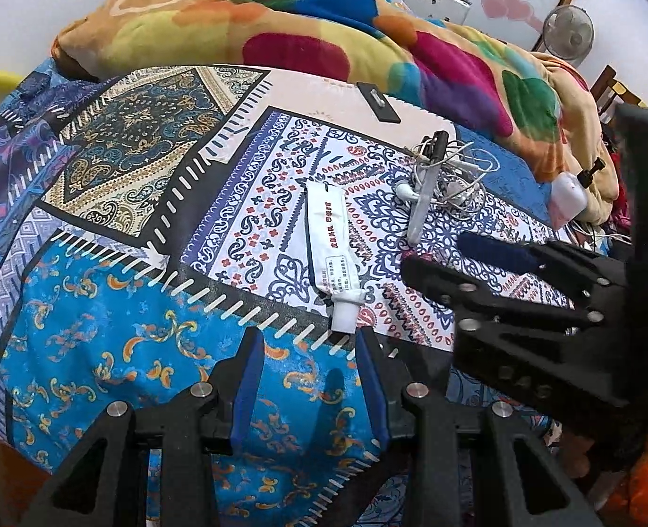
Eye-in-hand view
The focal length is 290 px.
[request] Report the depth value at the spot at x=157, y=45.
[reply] Roughly 261 mm
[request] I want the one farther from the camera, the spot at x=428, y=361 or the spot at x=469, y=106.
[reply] The spot at x=469, y=106
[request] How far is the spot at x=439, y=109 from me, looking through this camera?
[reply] Roughly 328 mm
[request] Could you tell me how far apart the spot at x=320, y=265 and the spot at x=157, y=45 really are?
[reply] Roughly 384 mm
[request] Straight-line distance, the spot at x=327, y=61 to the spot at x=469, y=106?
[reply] Roughly 199 mm
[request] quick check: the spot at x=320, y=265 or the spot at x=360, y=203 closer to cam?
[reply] The spot at x=320, y=265
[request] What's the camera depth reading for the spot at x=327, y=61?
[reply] Roughly 304 mm
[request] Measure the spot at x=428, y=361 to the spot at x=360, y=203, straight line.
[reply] Roughly 114 mm
